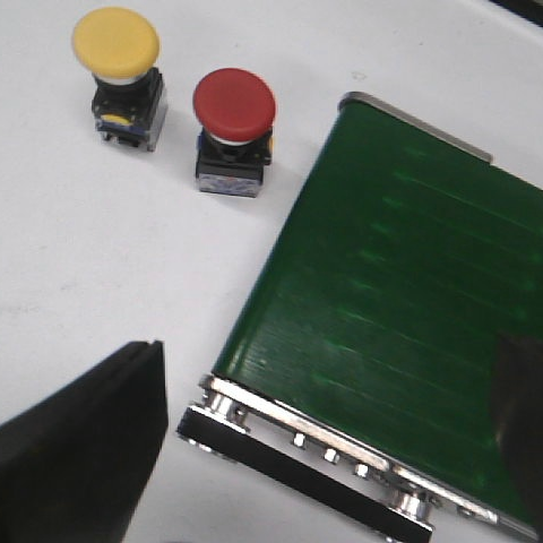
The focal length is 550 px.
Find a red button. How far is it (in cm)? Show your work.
Pixel: (233, 102)
Opposite edges: (194, 91), (274, 118)
Size in the image = √((274 - 194)² + (118 - 91)²) = 84 px
True size ≈ 3.9 cm
Distance = focal length · true size / size in the image = 550 · 3.9 / 84 = 25.5 cm
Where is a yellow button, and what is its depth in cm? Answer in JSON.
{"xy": [115, 42], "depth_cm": 25.9}
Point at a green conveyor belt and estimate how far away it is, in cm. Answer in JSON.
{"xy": [416, 251], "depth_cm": 25.9}
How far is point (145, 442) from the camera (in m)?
0.101
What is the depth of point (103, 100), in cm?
28.8
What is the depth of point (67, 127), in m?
0.320
